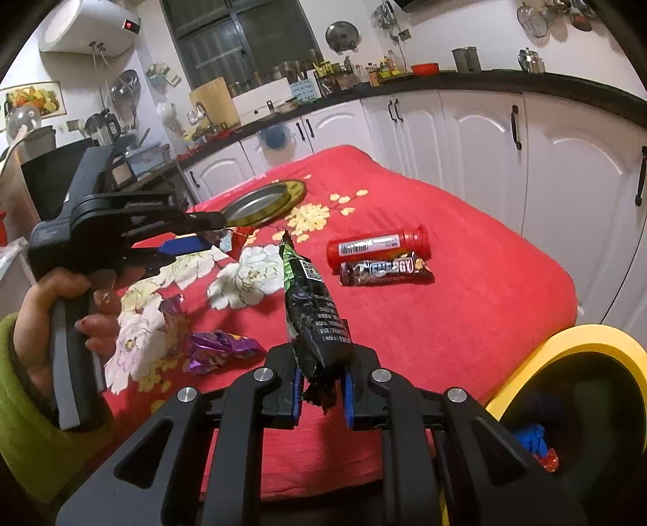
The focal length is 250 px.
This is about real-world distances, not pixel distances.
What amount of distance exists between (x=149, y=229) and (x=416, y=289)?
218mm

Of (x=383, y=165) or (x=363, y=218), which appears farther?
(x=383, y=165)

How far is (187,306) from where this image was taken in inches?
10.65

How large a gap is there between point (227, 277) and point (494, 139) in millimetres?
797

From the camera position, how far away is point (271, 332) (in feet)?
0.67

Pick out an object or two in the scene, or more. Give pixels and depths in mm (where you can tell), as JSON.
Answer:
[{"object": "yellow-rimmed round bin", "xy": [586, 336]}, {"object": "crumpled purple foil wrapper", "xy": [218, 348], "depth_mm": 175}, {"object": "dark brown energy-bar wrapper", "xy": [386, 271], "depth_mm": 204}, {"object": "crumpled black-and-green foil snack bag", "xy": [311, 320], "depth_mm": 85}, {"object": "red cylindrical tube", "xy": [378, 245], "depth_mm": 220}]

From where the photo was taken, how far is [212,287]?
28.5 centimetres

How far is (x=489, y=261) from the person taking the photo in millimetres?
182

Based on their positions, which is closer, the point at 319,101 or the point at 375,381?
the point at 375,381

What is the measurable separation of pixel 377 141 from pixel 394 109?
1.361 ft

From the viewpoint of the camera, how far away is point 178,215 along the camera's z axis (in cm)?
16.9

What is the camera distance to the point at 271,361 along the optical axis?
87mm

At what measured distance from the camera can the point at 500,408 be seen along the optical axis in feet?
0.41

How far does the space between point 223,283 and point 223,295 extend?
25mm

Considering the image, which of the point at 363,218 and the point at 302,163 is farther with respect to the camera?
the point at 302,163

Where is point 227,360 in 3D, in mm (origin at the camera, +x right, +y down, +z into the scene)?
(-80, 80, 187)

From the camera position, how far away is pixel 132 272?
0.18 metres

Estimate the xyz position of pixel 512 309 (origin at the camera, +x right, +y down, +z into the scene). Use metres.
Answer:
(0.142, 0.033, 0.143)
